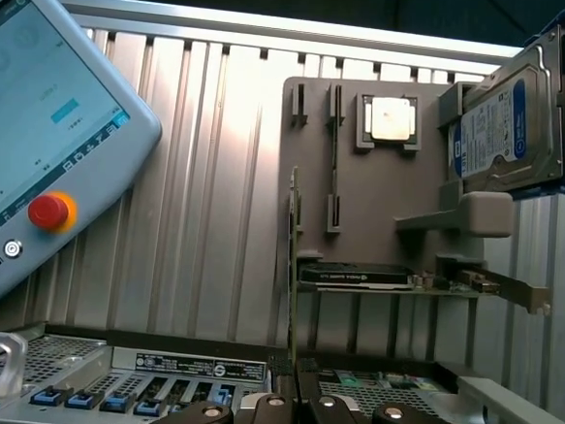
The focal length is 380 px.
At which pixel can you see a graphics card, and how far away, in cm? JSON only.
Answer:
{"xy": [354, 275], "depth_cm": 30.1}

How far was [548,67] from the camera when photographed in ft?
0.836

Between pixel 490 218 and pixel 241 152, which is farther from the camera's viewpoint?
pixel 241 152

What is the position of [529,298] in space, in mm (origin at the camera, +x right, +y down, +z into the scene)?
(171, 60, 263)

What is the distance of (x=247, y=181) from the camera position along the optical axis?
386 millimetres

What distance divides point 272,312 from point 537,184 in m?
0.246

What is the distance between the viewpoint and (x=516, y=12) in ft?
4.553

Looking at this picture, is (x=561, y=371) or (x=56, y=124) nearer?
(x=56, y=124)

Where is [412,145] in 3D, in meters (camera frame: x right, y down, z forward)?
(0.127, -0.065, 0.377)

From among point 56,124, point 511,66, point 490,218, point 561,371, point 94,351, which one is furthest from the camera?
point 561,371

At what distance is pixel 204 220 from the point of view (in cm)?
38.0

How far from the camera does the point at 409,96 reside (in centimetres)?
38.2

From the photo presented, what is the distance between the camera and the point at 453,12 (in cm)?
136.5

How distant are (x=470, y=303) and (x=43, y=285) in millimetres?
430

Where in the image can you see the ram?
(291,277)

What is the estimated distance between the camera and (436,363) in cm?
36.0

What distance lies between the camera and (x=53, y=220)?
31.7 centimetres

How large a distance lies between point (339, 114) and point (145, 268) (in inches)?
9.46

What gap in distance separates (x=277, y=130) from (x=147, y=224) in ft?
0.529
